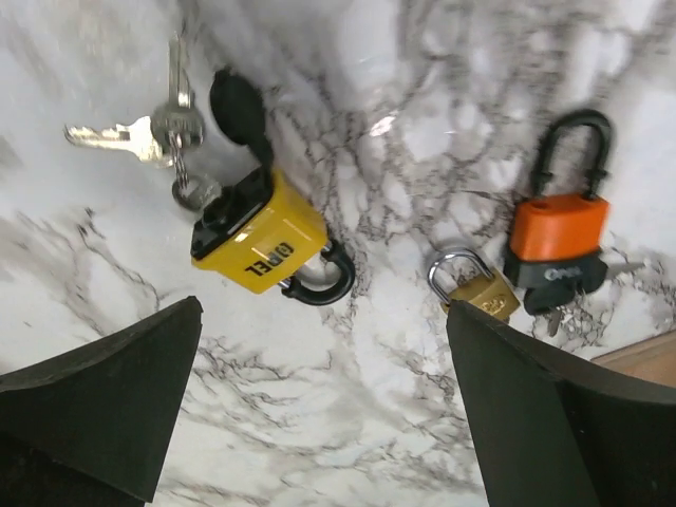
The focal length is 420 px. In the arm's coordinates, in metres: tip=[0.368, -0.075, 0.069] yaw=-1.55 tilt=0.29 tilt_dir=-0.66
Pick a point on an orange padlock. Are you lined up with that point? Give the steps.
Orange padlock: pixel (557, 238)
Spot straight below the gripper: (312, 259)
Gap right in the picture ≈ 0.117 m
Gap up in the picture ≈ -0.006 m (measured in the arm's xy plane; from this camera angle, the point appears above the landing spot)
Picture right, in the arm's axes = (cos(yaw), sin(yaw)) = (cos(-1.55), sin(-1.55)) = (0.021, -1.000)
Picture up, in the arm's axes = (-sin(yaw), cos(yaw)) = (1.000, 0.021)
Move = gap right × picture right + gap up × picture up = 0.117 × (0.021, -1.000) + (-0.006) × (1.000, 0.021) = (-0.004, -0.117) m
New position = tip + move = (0.368, -0.075) + (-0.004, -0.117) = (0.364, -0.192) m
Length of the move = √((-0.004)² + (-0.117)²) = 0.117 m
Lined up (within 0.02 m)? 0.117 ≥ 0.02, so no
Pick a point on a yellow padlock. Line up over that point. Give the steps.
Yellow padlock: pixel (264, 245)
Spot straight below the gripper: (312, 259)
Gap right in the picture ≈ -0.019 m
Gap up in the picture ≈ 0.010 m
Picture right, in the arm's axes = (cos(yaw), sin(yaw)) = (cos(-1.55), sin(-1.55)) = (0.021, -1.000)
Picture up, in the arm's axes = (-sin(yaw), cos(yaw)) = (1.000, 0.021)
Move = gap right × picture right + gap up × picture up = -0.019 × (0.021, -1.000) + 0.010 × (1.000, 0.021) = (0.010, 0.019) m
New position = tip + move = (0.368, -0.075) + (0.010, 0.019) = (0.378, -0.056) m
Length of the move = √(0.010² + 0.019²) = 0.021 m
Lined up already (within 0.02 m)? 0.021 ≥ 0.02, so no
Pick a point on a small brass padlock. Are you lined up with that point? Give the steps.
Small brass padlock: pixel (476, 290)
Spot straight below the gripper: (312, 259)
Gap right in the picture ≈ 0.090 m
Gap up in the picture ≈ -0.046 m
Picture right, in the arm's axes = (cos(yaw), sin(yaw)) = (cos(-1.55), sin(-1.55)) = (0.021, -1.000)
Picture up, in the arm's axes = (-sin(yaw), cos(yaw)) = (1.000, 0.021)
Move = gap right × picture right + gap up × picture up = 0.090 × (0.021, -1.000) + (-0.046) × (1.000, 0.021) = (-0.044, -0.091) m
New position = tip + move = (0.368, -0.075) + (-0.044, -0.091) = (0.324, -0.166) m
Length of the move = √((-0.044)² + (-0.091)²) = 0.101 m
Lined up (within 0.02 m)? 0.101 ≥ 0.02, so no
